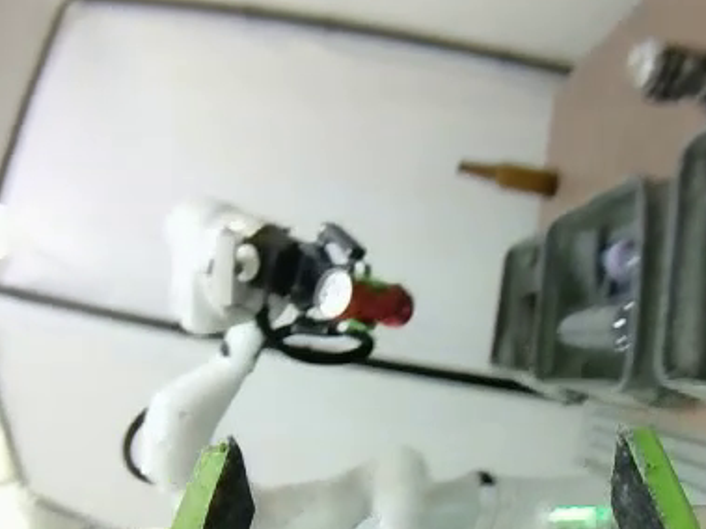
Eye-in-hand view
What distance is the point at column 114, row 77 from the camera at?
1.74 m.

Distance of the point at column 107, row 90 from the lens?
1.74 m.

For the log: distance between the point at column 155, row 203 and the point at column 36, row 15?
1.02 m.

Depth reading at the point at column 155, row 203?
1.69 m.

